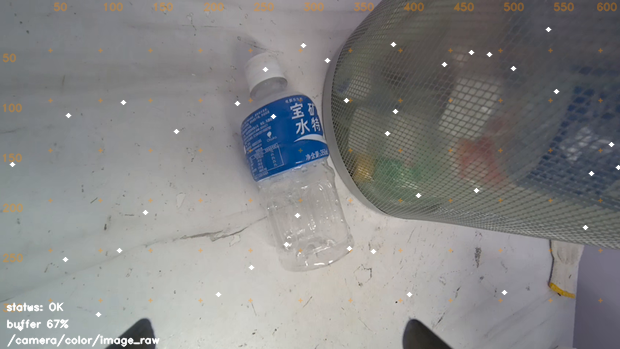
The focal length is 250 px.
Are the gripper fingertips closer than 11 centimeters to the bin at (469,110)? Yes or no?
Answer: no
